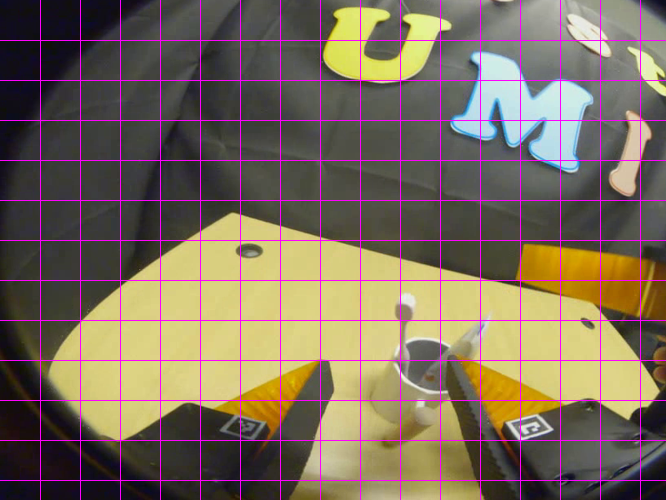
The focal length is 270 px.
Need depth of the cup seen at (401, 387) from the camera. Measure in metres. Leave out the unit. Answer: 0.225
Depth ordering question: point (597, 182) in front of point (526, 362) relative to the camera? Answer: no
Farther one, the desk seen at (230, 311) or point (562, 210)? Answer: point (562, 210)
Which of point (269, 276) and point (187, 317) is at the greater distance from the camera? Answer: point (269, 276)
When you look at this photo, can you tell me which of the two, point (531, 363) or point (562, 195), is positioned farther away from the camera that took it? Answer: point (562, 195)
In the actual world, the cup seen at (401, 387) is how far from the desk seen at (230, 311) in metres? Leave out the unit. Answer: 0.294
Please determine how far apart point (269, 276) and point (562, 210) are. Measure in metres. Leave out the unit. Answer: 0.862
